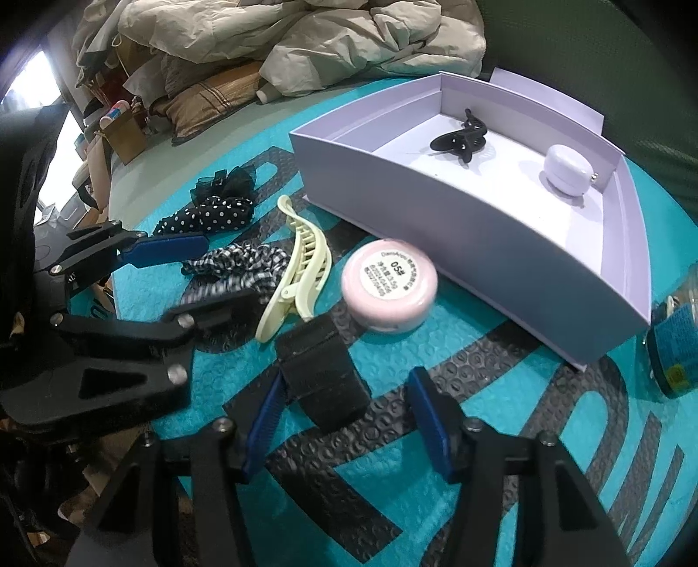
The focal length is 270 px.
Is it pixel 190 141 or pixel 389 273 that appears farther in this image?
pixel 190 141

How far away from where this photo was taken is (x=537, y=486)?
0.048 meters

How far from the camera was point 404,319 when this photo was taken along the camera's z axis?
0.402 feet

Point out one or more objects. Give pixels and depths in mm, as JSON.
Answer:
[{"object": "black block", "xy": [323, 371], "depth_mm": 97}]

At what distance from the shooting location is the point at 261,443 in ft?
0.259

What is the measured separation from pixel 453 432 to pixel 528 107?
304 mm

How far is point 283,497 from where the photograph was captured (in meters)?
0.104

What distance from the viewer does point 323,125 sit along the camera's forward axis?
158 millimetres

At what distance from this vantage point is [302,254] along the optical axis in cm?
15.2

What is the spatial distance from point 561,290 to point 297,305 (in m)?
0.129

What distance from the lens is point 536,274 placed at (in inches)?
3.85

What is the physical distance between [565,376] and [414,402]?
94 millimetres

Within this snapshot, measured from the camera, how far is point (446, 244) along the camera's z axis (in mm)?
130

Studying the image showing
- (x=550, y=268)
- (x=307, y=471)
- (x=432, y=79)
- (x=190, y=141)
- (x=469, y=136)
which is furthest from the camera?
(x=190, y=141)

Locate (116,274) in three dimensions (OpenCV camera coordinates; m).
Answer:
(-0.242, -0.029, 0.203)

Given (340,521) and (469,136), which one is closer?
(340,521)

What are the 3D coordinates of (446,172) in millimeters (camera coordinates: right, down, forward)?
(82, -105, 189)

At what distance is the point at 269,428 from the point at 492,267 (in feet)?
0.398
